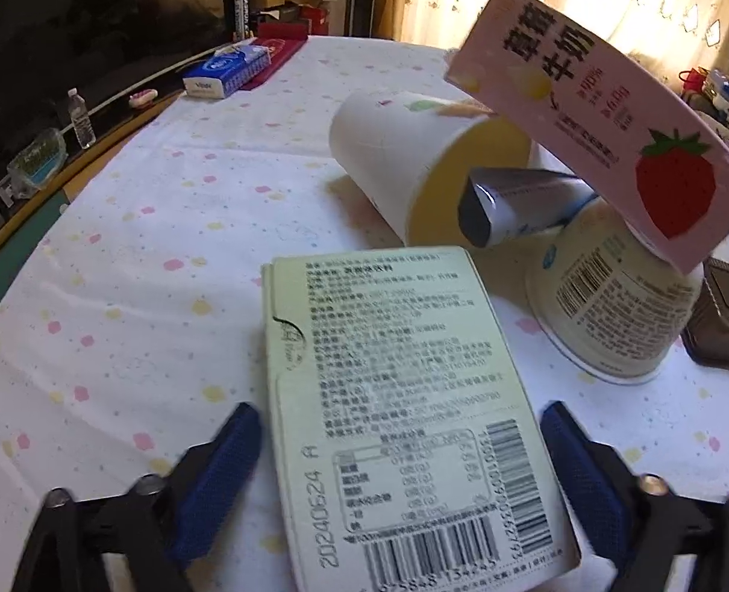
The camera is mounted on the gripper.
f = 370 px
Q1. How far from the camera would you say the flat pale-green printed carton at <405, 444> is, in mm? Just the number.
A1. 87

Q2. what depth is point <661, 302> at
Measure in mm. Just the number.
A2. 97

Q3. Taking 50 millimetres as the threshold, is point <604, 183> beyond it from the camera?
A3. Yes

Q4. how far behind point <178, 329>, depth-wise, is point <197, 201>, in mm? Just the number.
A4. 50

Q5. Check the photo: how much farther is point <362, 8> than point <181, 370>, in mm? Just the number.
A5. 1675

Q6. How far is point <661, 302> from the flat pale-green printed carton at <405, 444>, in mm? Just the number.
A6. 98

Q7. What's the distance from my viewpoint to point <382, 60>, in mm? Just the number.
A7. 319

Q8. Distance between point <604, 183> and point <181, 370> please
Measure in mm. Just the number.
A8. 156

